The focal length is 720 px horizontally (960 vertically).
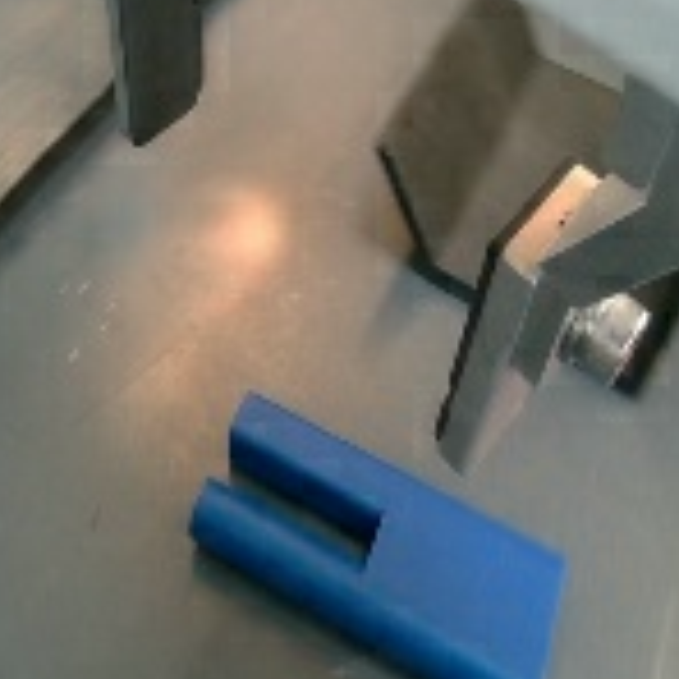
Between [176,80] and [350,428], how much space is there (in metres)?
0.112

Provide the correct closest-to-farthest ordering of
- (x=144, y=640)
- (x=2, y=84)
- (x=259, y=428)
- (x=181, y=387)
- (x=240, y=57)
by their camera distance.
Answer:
(x=144, y=640)
(x=259, y=428)
(x=181, y=387)
(x=2, y=84)
(x=240, y=57)

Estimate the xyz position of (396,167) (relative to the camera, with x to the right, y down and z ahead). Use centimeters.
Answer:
(1.9, -4.5, 25.6)

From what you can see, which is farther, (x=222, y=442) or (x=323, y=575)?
(x=222, y=442)

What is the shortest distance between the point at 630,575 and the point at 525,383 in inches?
5.18

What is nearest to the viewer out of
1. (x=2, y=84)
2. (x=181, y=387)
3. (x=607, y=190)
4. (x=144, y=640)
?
(x=607, y=190)

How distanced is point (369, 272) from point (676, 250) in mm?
185

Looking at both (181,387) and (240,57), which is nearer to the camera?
(181,387)

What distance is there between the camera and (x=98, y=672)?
0.620 ft

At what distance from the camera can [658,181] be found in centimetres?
9.1

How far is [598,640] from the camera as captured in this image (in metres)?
0.212

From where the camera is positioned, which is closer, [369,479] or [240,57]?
[369,479]

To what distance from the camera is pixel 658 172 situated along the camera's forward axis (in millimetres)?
91

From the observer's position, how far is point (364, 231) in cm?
28.5

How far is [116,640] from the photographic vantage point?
194mm

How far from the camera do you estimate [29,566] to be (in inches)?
7.93

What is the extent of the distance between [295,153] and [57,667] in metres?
0.182

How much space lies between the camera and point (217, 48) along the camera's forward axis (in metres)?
0.336

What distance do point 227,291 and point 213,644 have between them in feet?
0.335

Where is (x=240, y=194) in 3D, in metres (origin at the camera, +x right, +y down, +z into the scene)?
(-0.040, -0.043, 0.289)

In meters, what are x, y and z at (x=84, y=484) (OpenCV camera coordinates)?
(-0.080, 0.034, 0.217)

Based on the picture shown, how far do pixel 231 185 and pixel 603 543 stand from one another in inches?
6.60

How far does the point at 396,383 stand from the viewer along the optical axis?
0.250m
